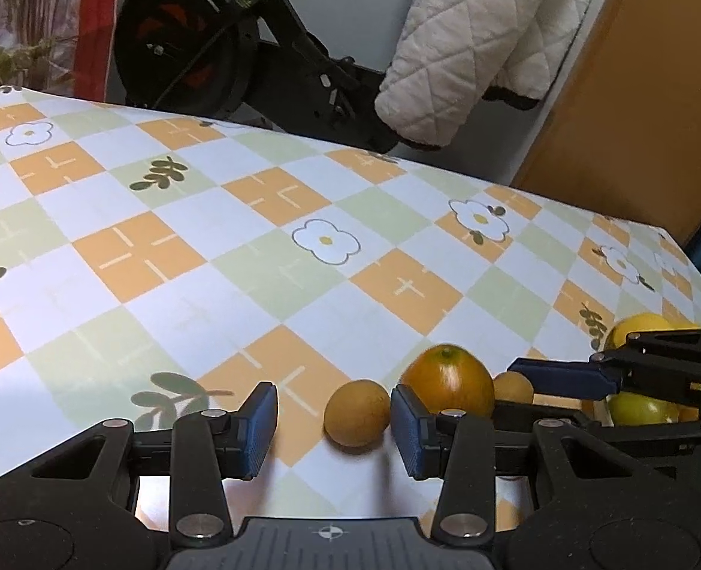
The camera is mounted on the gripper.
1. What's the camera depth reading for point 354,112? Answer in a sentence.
The camera is separated from point 354,112 by 93.7 cm.
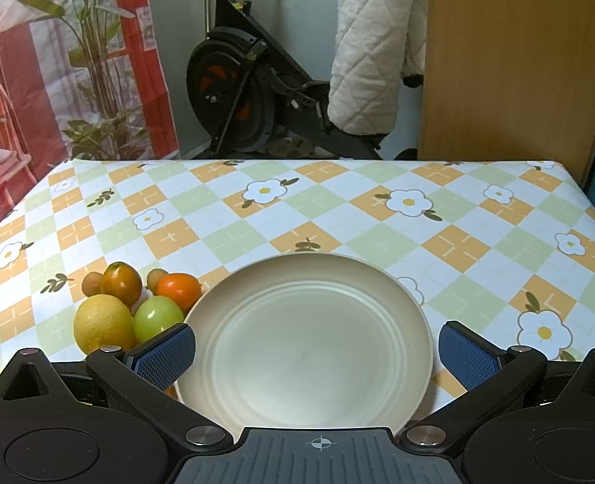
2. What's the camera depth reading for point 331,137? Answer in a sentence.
The camera is separated from point 331,137 by 113.6 cm.
